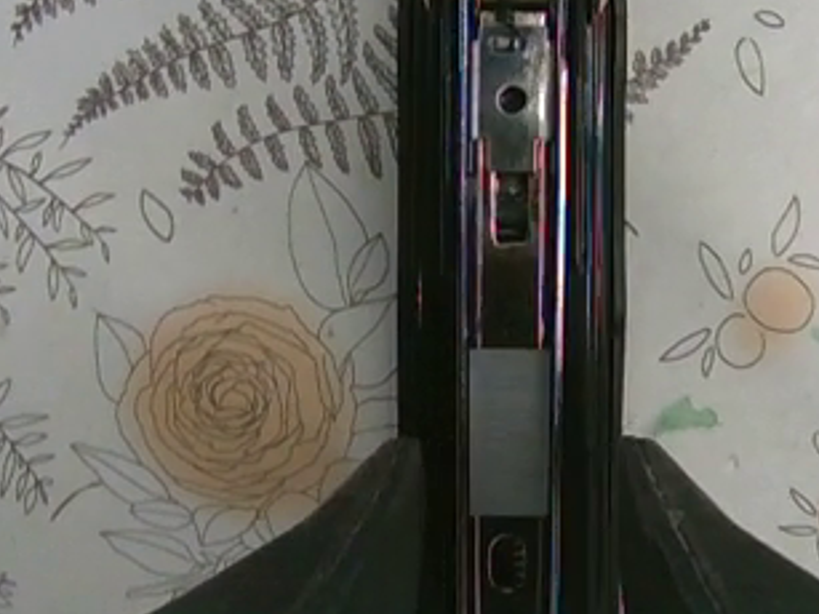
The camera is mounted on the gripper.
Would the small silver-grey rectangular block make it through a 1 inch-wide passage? yes
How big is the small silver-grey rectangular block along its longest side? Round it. 1 inch
